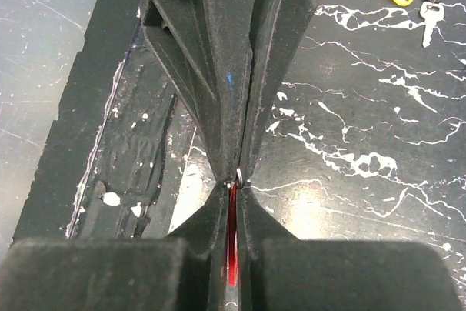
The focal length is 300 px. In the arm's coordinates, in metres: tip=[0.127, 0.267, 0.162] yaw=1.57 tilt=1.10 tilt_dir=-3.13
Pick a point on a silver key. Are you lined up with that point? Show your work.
Silver key: pixel (431, 11)
Where the gripper would land if lowered vertically: (233, 187)
Gap right in the image ~ 0.209 m
Gap up in the image ~ 0.201 m
Image right, in the arm's axes = (cos(yaw), sin(yaw)) = (cos(1.57), sin(1.57)) = (0.001, 1.000)
Image up, in the arm's axes = (-sin(yaw), cos(yaw)) = (-1.000, 0.001)
Move = gap right * image right + gap up * image up = 0.209 * (0.001, 1.000) + 0.201 * (-1.000, 0.001) = (-0.201, 0.209) m
New position = tip + move = (0.127, 0.267) + (-0.201, 0.209) = (-0.074, 0.476) m
Length of the move = sqrt((-0.201)**2 + 0.209**2) = 0.290 m
Lined up (within 0.02 m)? 0.290 >= 0.02, so no
